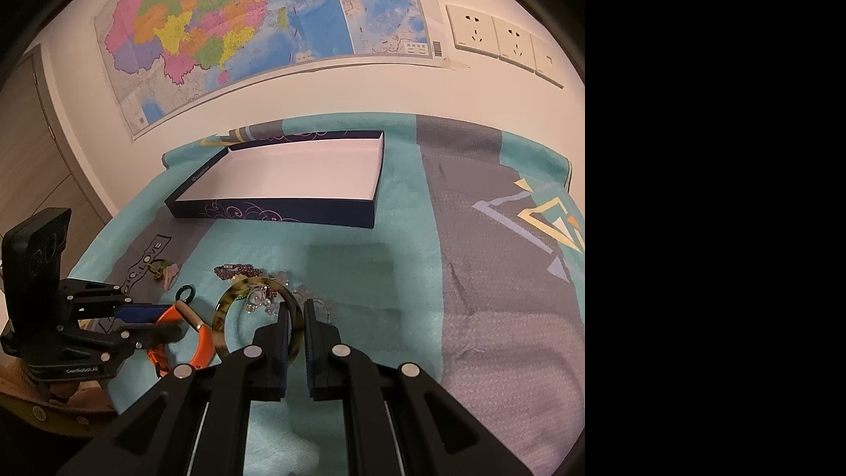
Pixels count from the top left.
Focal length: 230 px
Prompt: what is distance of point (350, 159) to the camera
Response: About 29.6 cm.

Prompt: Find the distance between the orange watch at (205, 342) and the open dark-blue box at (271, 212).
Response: About 14.5 cm.

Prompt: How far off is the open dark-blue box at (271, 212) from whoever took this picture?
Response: About 23.2 cm.

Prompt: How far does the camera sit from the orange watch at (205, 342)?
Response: About 14.3 cm.

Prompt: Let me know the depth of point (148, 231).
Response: About 32.0 cm.

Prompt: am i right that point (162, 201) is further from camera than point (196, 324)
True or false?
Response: True.

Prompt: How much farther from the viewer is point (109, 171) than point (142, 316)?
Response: About 67.7 cm.

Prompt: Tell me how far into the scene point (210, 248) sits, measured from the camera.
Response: About 24.0 cm.

